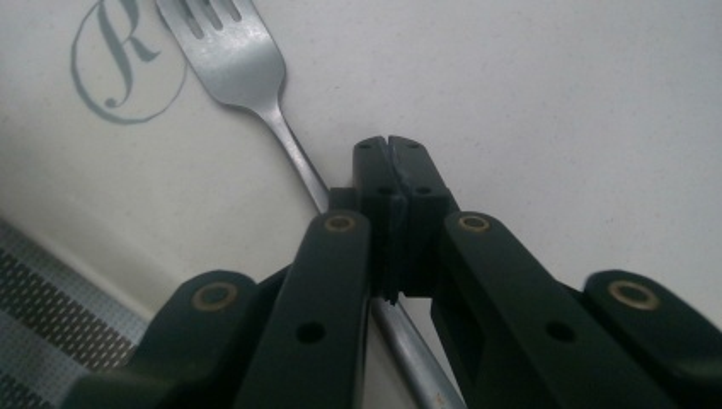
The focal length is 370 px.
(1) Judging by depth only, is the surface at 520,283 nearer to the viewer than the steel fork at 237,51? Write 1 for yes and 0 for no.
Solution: 1
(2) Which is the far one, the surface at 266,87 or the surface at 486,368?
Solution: It would be the surface at 266,87.
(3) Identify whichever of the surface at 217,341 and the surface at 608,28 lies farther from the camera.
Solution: Farther: the surface at 608,28
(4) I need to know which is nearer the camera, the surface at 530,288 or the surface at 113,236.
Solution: The surface at 530,288 is closest.
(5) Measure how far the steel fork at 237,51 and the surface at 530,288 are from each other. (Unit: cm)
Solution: About 9.7 centimetres, straight-line.
